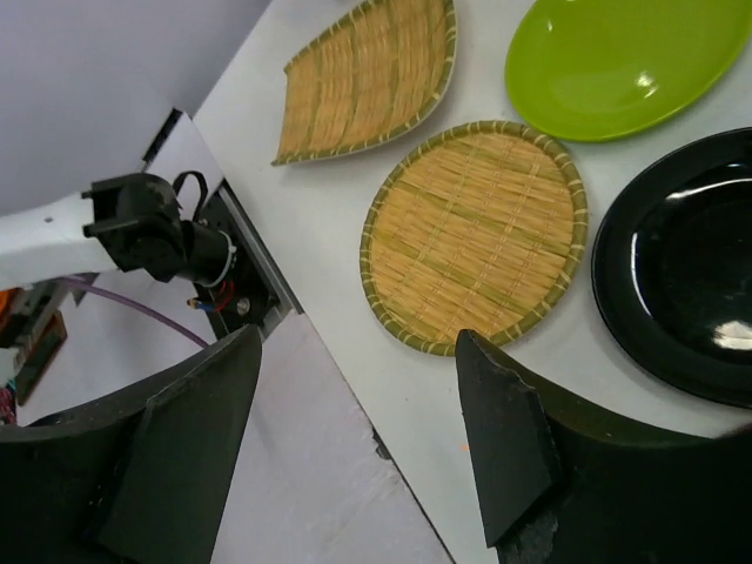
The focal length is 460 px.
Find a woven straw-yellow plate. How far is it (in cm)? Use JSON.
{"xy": [476, 228], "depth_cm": 33.7}
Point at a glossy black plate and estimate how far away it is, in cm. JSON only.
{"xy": [672, 255], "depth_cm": 26.1}
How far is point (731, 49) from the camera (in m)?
0.26
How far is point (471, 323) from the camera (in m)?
0.31
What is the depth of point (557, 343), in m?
0.29
